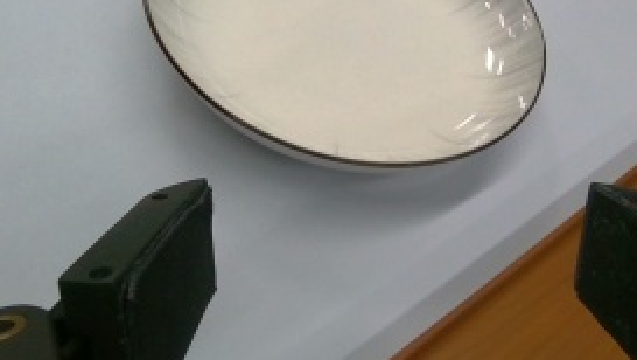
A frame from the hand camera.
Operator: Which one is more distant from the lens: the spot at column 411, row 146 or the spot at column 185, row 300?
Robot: spot at column 411, row 146
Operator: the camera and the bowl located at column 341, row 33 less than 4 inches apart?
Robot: no
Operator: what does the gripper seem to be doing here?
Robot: reaching toward a dish
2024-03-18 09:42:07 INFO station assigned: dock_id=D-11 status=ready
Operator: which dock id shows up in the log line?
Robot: D-11
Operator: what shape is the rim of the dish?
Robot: round, looks oval here
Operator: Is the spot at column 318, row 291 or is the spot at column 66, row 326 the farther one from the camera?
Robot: spot at column 318, row 291
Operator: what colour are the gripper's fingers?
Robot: they're black.
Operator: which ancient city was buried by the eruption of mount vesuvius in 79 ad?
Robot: pompeii
